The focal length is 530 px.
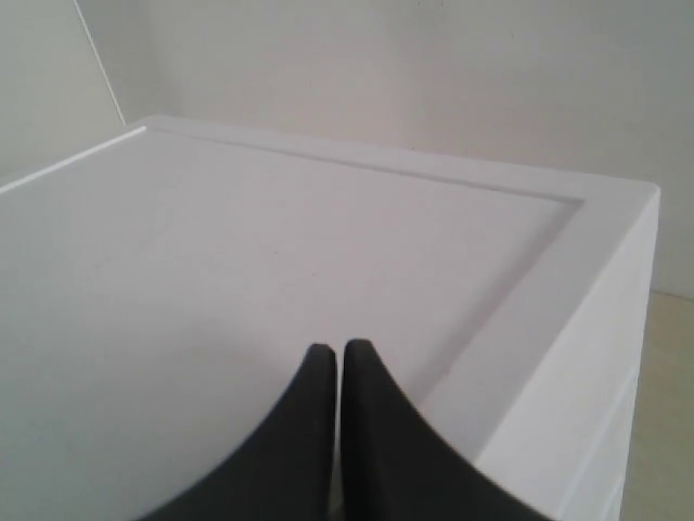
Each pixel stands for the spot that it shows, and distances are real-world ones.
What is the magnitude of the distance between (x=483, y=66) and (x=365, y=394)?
0.453 metres

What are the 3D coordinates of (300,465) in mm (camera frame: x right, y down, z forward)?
(-6, 30, 71)

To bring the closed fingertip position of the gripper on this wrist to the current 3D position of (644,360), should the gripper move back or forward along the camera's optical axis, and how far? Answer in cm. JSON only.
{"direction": "forward", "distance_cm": 30.9}

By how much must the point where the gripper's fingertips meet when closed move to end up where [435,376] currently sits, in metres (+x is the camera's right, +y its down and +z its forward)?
(0.022, 0.000, 0.006)

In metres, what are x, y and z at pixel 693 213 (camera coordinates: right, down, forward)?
(0.279, -0.021, 0.434)

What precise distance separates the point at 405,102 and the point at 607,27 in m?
0.207

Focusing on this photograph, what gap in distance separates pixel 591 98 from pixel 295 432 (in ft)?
1.453

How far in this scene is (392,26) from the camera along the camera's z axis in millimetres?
528

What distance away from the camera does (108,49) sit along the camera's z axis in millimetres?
913

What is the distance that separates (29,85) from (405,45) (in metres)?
0.661

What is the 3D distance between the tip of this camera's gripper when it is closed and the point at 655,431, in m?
0.347

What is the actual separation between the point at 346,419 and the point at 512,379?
0.044m

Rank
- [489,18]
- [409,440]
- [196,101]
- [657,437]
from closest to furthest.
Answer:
1. [409,440]
2. [657,437]
3. [489,18]
4. [196,101]

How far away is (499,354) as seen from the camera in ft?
0.424

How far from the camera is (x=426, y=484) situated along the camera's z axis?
67mm

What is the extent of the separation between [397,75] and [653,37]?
236 mm

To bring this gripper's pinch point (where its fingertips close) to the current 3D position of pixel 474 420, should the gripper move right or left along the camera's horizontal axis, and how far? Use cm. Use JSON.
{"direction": "right", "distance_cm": 2.8}

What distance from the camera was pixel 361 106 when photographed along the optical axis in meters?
0.605

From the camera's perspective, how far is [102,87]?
96.3 centimetres

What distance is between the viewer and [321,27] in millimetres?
588

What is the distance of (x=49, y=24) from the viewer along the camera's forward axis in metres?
0.879

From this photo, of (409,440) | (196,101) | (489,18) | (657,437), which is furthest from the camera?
(196,101)

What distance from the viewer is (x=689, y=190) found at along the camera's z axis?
42.8 cm

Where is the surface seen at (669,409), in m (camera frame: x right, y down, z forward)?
(0.232, 0.122, 0.386)

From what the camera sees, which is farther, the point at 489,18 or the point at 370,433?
the point at 489,18

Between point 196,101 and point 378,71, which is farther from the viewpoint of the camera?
point 196,101

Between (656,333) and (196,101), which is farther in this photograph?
(196,101)
